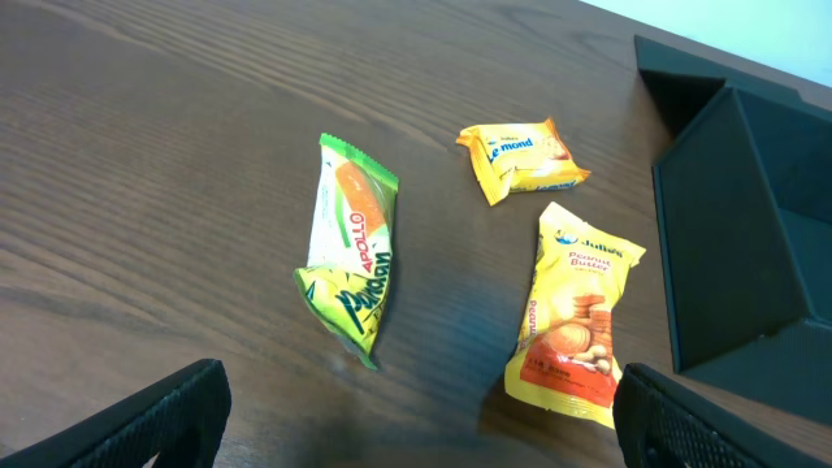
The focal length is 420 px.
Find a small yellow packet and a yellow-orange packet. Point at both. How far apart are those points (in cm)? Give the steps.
Small yellow packet: at (523, 160), depth ≈ 28.2 cm
Yellow-orange packet: at (579, 312), depth ≈ 21.2 cm
Gap in the image plane ≈ 8.9 cm
Depth gap = 28.2 - 21.2 = 7.0 cm
Straight-line distance = sqrt(gap in the image plane^2 + depth gap^2) = sqrt(8.9^2 + 7.0^2) = 11.3 cm
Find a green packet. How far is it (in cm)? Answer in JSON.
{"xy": [349, 247], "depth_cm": 21.3}
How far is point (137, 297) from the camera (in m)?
0.202
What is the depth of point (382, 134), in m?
0.304
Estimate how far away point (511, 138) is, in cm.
29.0
